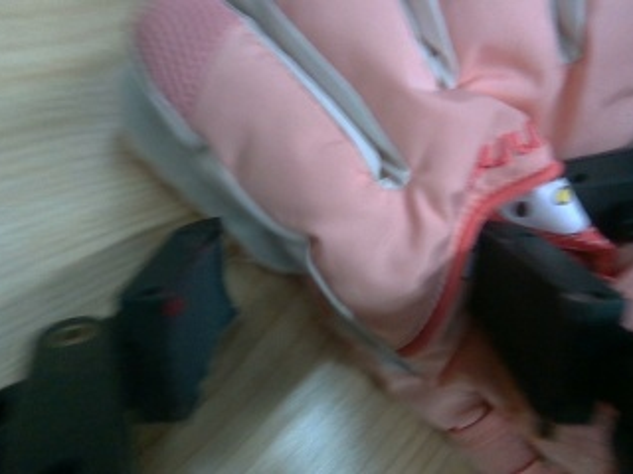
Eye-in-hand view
[request] the depth at point column 307, row 224?
[reply] I'd say 3.6 inches.
[request] For this image, determine the depth of the table at column 0, row 178.
[reply] That's 3.8 inches.
[request] Determine the distance from the table at column 0, row 178 to point column 78, row 50.
[reply] Roughly 1.6 inches in a straight line.
[request] Distance of point column 238, row 243 from the lens?
[reply] The depth is 4.2 inches.
[request] How much distance separates the camera from point column 347, row 378?
[reply] That's 4.6 inches.
[request] Which lies at the greater depth: point column 78, row 50 or point column 440, row 178?
[reply] Point column 78, row 50 sits farther back.
